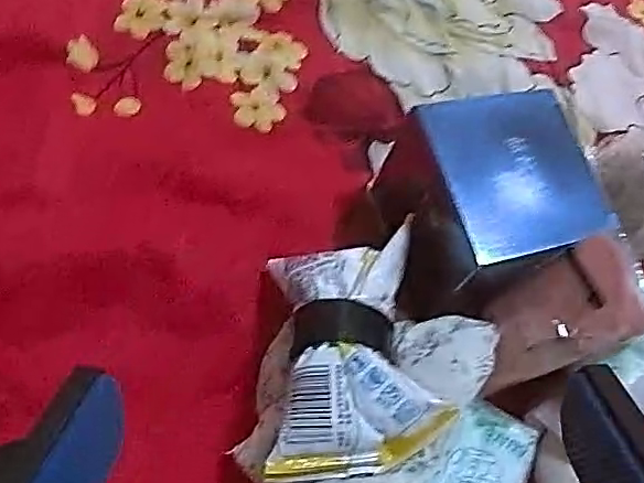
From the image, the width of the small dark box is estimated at 8.2 cm.
